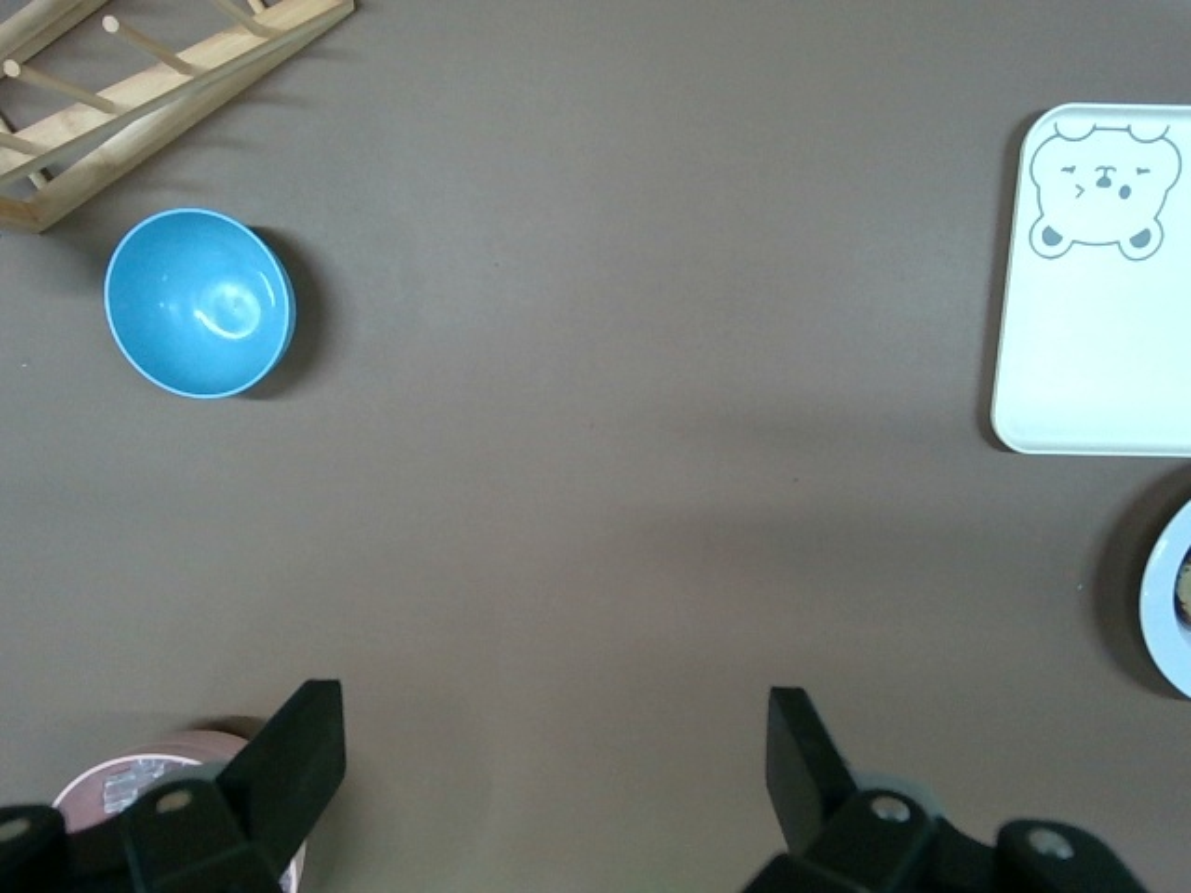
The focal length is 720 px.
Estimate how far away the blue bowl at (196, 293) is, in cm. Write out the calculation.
Actual size ≈ 13.3 cm
Opposite edges: (135, 366), (260, 241)
Apparent size = √((260 - 135)² + (366 - 241)²) = 177 px
Distance from the camera = focal length · actual size / apparent size = 720 · 13.3 / 177 = 54.1 cm
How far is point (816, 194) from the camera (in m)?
0.555
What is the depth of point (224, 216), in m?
0.508
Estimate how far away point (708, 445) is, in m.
0.587
